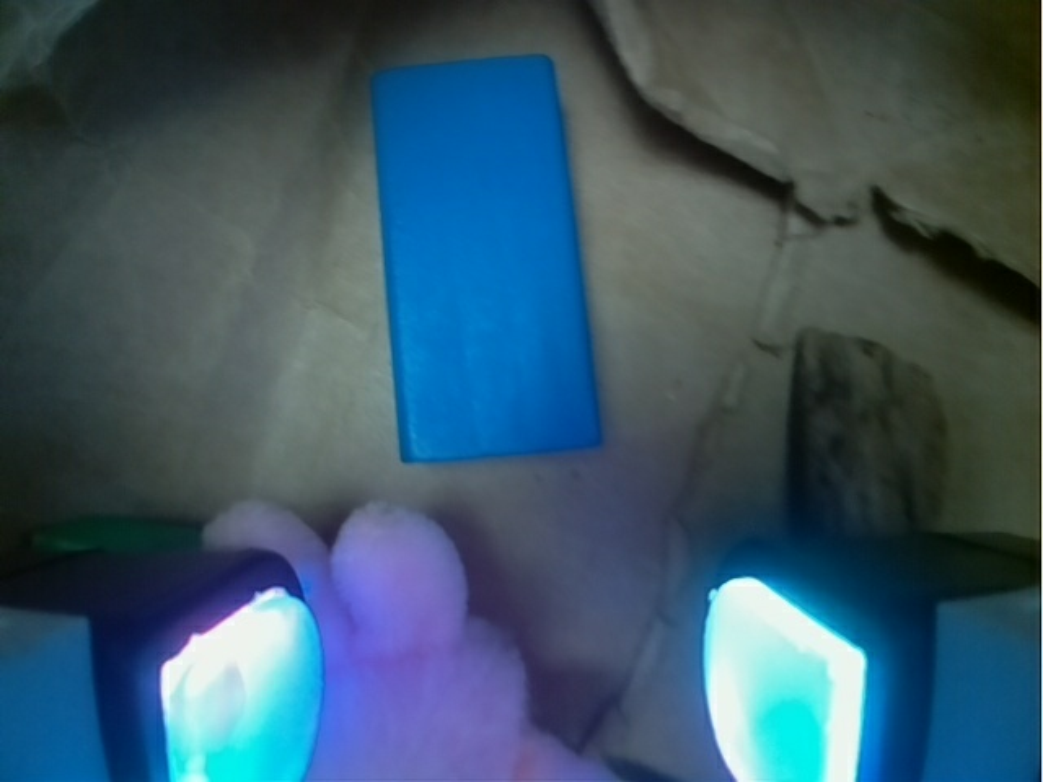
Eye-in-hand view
Measured across, the blue block comes to 0.029 m.
In the real scene, the wood chip at [864, 432] and the blue block at [483, 256] are separated by 0.062 m, point to point.
The longest measurement of the blue block is around 0.061 m.
